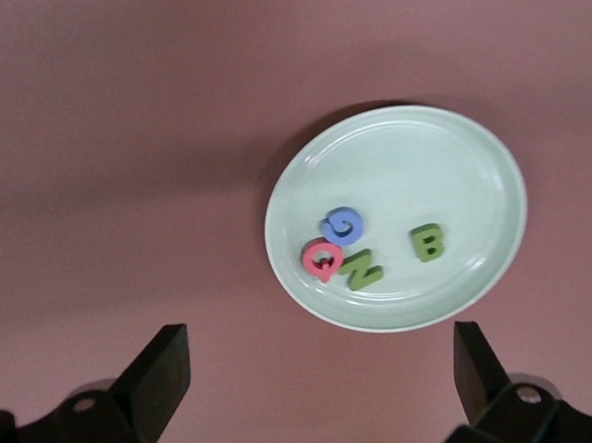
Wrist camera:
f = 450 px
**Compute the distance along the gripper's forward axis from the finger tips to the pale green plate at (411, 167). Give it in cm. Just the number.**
18.4

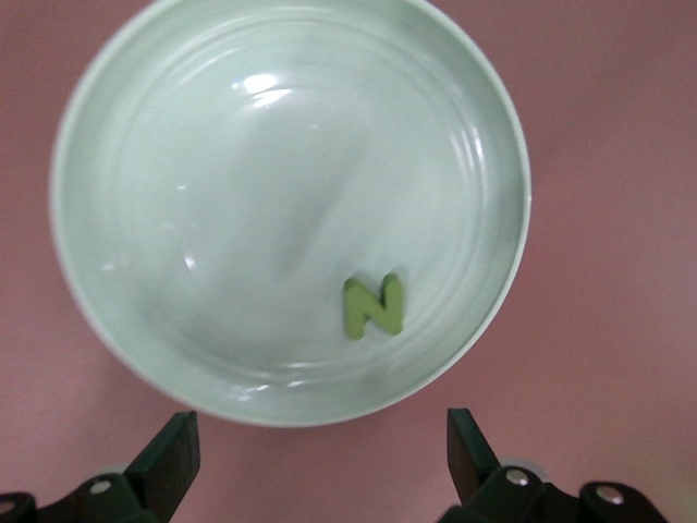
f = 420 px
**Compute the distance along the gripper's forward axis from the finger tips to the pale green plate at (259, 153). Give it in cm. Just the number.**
3.1

